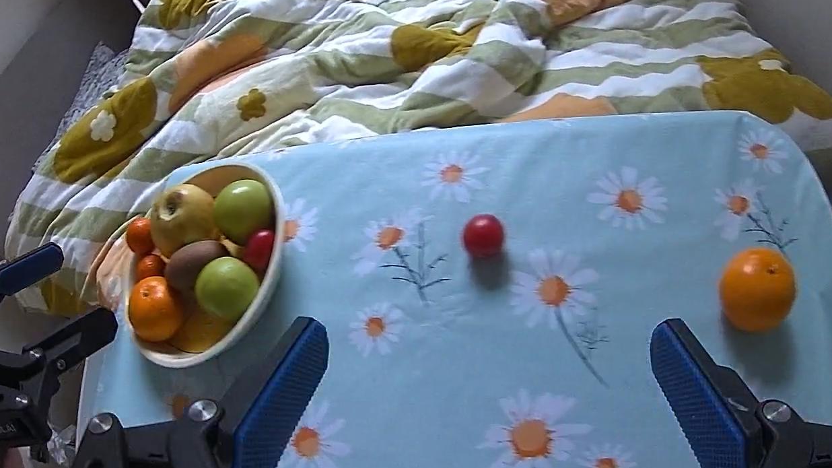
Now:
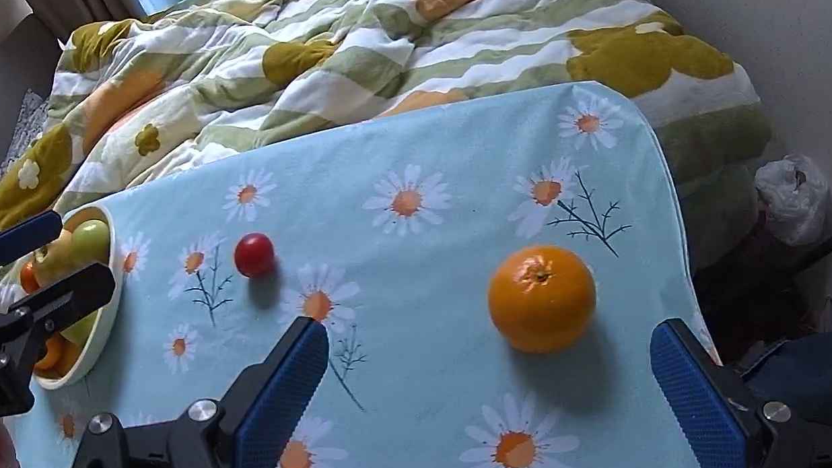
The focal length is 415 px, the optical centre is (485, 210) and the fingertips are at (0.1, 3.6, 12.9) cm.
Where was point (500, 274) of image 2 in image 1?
[731, 267]
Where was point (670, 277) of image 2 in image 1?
[831, 281]
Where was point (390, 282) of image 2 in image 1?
[623, 271]
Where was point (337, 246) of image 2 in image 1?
[568, 234]
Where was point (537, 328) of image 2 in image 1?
[761, 313]
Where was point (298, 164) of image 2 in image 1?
[508, 151]
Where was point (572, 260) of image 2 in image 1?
[782, 261]
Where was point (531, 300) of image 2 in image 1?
[765, 289]
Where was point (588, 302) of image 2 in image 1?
[794, 295]
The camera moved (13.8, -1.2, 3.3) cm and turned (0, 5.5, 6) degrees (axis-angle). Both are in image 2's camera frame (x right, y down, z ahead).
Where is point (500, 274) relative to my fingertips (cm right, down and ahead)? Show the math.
In image 1: (731, 267)
Lens distortion: too large to triangulate
Depth ~ 22.0 cm
Right of the camera = (x - centre x) * depth / focal length = (500 - 485) * 22.0 / 415 = 0.8 cm
Down from the camera = (y - centre y) * depth / focal length = (274 - 210) * 22.0 / 415 = 3.4 cm
From the fingertips = (right, down, depth) - fingertips = (0.8, 3.4, 22.0) - (0.1, 3.6, 12.9) = (0.7, -0.2, 9.1) cm
Between the fingers? no
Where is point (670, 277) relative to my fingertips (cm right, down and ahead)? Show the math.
In image 1: (831, 281)
Lens distortion: too large to triangulate
Depth ~ 22.2 cm
Right of the camera ~ 10.8 cm
Down from the camera ~ 3.9 cm
From the fingertips = (right, down, depth) - fingertips = (10.8, 3.9, 22.2) - (0.1, 3.6, 12.9) = (10.7, 0.3, 9.3) cm
Between the fingers? no
